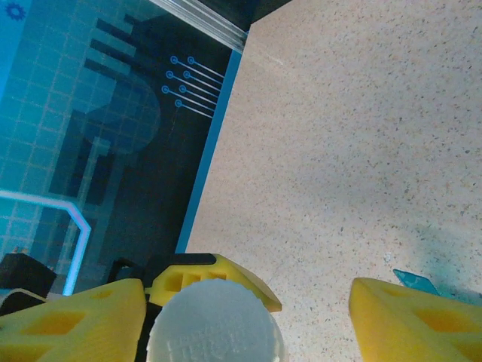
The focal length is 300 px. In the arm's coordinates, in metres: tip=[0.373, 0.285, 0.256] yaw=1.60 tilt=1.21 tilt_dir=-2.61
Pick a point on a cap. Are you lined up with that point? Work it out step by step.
Cap: pixel (217, 326)
Spot straight below the gripper: (248, 293)
Offset right in the image ≈ -0.008 m
Offset up in the image ≈ -0.010 m
Image right, in the arm's axes = (cos(yaw), sin(yaw)) = (cos(1.60), sin(1.60)) = (-0.029, 1.000)
Image up, in the arm's axes = (-sin(yaw), cos(yaw)) = (-1.000, -0.029)
Move = offset right × image right + offset up × image up = -0.008 × (-0.029, 1.000) + (-0.010) × (-1.000, -0.029) = (0.010, -0.008) m
New position = tip + move = (0.373, 0.285) + (0.010, -0.008) = (0.383, 0.277) m
Length of the move = √(0.010² + (-0.008)²) = 0.013 m
Lined up (within 0.02 m)? 0.013 < 0.02, so yes
